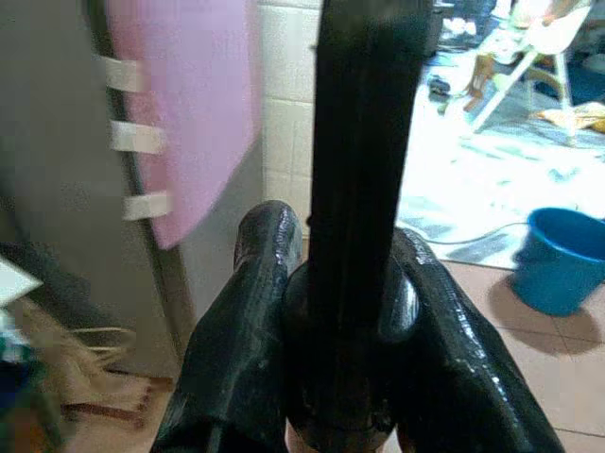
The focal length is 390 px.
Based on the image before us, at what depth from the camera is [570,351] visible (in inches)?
39.23

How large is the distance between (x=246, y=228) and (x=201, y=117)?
532 mm

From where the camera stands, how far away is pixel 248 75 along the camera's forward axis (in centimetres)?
80.2

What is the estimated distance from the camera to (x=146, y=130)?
18.48 inches

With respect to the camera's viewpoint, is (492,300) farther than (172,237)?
Yes

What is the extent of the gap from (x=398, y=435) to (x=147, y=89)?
472 millimetres

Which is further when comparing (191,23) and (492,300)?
(492,300)

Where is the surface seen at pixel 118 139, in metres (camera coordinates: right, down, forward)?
(-0.226, -0.104, 0.468)

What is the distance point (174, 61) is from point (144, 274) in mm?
327

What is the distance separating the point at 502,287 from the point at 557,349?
23.6 cm

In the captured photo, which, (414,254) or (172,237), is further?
(172,237)

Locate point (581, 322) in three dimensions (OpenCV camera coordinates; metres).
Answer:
(0.789, 0.278, 1.087)

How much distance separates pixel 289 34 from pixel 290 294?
100.8 cm

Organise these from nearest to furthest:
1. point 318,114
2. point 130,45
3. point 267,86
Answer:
point 318,114 → point 130,45 → point 267,86

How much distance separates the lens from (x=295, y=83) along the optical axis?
3.333 feet

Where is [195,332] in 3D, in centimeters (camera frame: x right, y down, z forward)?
(-1.8, 1.8, 6.3)

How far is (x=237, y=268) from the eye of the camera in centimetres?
7.4

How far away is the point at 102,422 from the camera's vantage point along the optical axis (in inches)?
31.43

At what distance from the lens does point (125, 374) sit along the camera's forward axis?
0.829 m

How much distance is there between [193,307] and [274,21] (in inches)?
27.74

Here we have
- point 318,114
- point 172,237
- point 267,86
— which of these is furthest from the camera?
point 267,86

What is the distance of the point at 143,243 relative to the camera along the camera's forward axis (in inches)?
22.51

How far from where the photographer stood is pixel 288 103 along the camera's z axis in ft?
3.452
